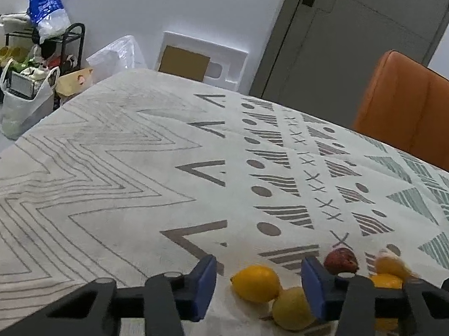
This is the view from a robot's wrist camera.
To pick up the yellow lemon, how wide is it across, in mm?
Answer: 26mm
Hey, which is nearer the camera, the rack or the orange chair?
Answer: the orange chair
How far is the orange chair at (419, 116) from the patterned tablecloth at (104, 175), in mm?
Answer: 784mm
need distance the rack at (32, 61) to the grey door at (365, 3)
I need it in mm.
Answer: 1736mm
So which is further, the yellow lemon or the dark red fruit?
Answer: the dark red fruit
